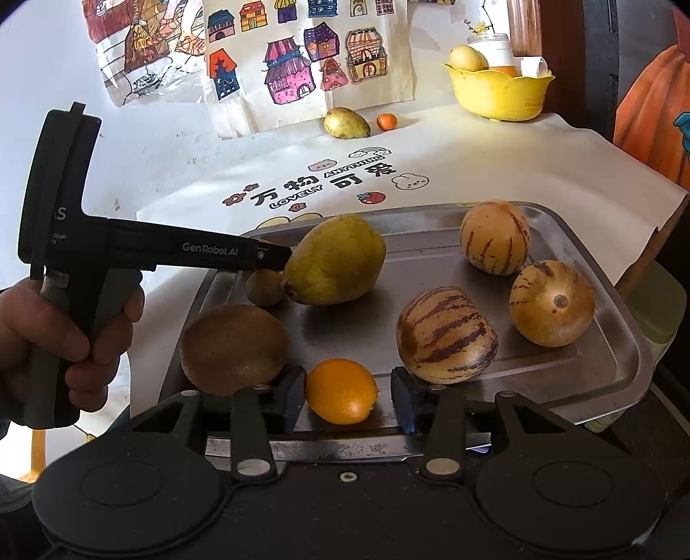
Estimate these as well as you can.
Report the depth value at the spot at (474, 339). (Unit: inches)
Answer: 5.2 inches
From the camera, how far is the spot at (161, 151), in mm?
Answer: 399 millimetres
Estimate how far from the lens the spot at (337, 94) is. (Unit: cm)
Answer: 45.5 centimetres
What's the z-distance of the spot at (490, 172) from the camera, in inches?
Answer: 13.0 inches
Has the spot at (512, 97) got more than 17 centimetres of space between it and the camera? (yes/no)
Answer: Yes
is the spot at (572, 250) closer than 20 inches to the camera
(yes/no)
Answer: Yes
